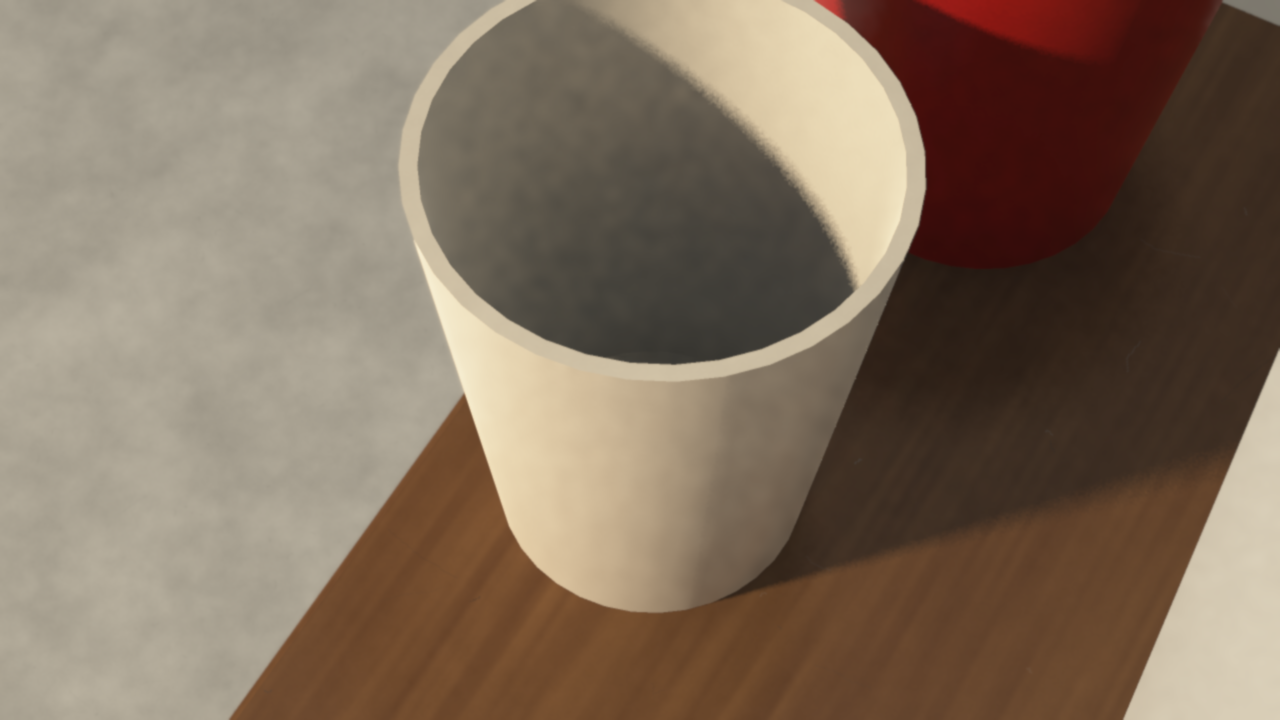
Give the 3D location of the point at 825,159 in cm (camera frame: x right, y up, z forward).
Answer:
(3.2, 3.5, 42.9)

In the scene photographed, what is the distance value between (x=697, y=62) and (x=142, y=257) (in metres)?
1.144

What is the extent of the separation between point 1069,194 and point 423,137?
14.6cm

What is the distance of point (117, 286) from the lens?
1.518 metres

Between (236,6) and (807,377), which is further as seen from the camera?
(236,6)

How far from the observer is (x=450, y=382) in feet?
4.867

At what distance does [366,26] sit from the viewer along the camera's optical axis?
1633 millimetres

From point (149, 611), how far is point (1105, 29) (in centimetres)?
105.2

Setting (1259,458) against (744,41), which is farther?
(744,41)

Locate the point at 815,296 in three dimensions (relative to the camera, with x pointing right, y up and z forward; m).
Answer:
(0.032, 0.012, 0.450)

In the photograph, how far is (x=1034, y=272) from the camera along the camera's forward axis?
20.00 inches

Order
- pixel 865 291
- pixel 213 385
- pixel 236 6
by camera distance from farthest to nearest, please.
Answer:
pixel 236 6
pixel 213 385
pixel 865 291

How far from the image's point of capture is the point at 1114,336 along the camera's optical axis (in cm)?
50.0

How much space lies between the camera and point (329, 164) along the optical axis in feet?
5.153

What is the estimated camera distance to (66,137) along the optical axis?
5.182 ft

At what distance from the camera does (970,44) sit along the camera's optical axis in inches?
17.14

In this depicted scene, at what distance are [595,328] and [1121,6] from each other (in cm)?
12.2
